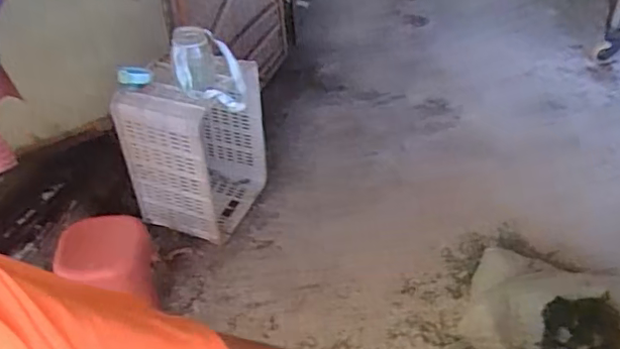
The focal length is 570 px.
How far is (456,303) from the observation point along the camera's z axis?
169.2 cm

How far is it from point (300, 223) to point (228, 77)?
55.7 cm

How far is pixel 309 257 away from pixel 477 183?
75.4 centimetres

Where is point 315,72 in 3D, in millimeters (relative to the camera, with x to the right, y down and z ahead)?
(23, -424, 2376)

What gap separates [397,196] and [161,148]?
870 mm

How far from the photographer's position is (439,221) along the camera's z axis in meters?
1.946

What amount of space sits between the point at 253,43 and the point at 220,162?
483 mm

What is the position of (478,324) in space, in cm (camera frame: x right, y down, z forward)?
(39.7, 35.4, 135.6)

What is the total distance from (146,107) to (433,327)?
0.984 meters

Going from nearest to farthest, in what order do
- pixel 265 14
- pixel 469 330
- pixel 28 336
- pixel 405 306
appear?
pixel 28 336 → pixel 469 330 → pixel 405 306 → pixel 265 14

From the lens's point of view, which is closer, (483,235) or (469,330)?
(469,330)

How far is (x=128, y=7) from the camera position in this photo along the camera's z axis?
4.490 ft

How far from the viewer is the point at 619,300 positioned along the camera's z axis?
136.7 centimetres

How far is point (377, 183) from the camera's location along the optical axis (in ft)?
7.026

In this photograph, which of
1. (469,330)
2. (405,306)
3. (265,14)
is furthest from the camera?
(265,14)

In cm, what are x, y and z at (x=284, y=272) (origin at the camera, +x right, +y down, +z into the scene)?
(-7.6, 29.1, 169.6)

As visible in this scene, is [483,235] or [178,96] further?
[483,235]

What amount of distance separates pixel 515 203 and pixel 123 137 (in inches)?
52.35

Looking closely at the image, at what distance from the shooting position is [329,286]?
1.674 metres

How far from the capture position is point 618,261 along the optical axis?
1835mm

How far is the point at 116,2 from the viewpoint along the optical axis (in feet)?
4.417

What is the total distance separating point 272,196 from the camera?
193.9cm

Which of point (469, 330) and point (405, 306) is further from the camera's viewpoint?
point (405, 306)
